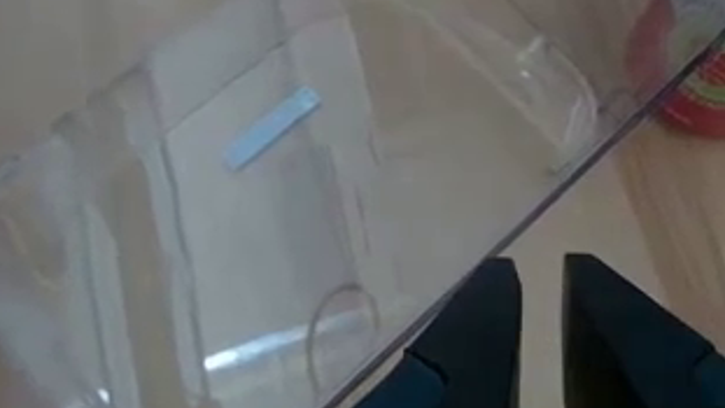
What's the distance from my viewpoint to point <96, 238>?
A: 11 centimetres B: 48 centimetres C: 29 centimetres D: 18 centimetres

C

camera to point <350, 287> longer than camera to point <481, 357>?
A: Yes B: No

A

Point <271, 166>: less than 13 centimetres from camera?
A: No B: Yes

A

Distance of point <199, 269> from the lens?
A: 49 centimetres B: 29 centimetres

B

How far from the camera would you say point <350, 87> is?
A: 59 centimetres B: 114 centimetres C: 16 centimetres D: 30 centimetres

D

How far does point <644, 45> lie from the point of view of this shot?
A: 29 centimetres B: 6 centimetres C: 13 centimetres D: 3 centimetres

A

